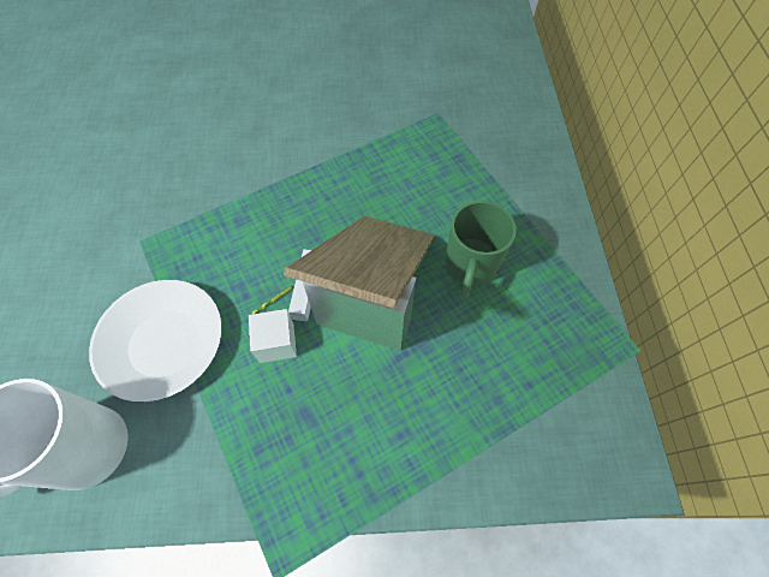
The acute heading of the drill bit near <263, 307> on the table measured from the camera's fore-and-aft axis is 50°.
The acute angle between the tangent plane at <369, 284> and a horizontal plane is 43°.
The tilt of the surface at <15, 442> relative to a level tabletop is 90°.
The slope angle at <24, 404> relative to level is 90°.
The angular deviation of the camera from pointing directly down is 26°.
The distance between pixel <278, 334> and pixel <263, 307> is 7 cm.
